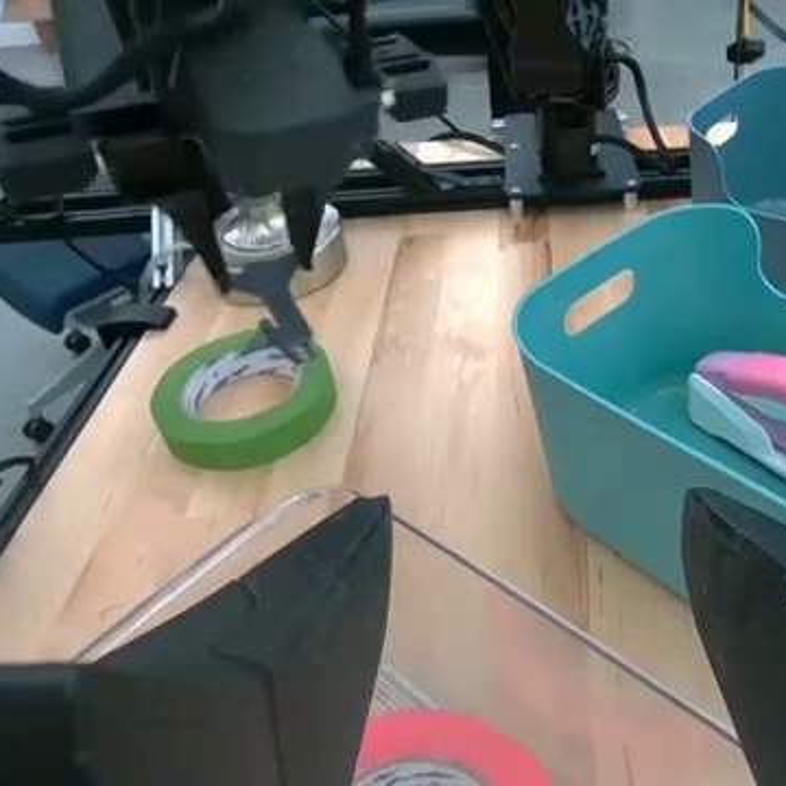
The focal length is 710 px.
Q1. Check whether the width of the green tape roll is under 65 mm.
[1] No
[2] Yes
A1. [1]

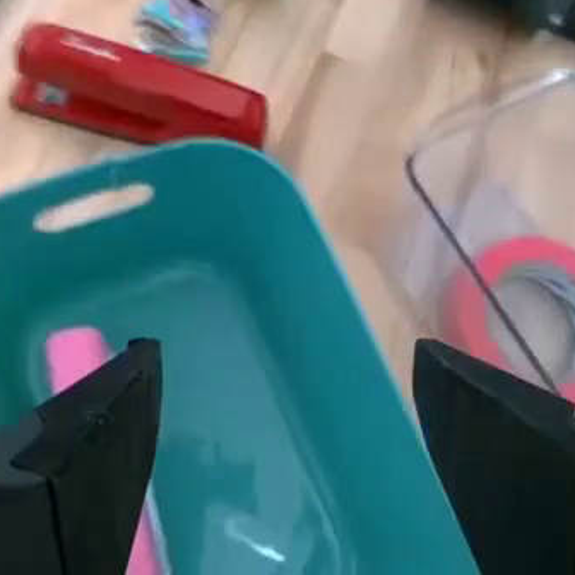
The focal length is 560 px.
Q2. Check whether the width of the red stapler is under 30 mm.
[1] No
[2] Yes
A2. [1]

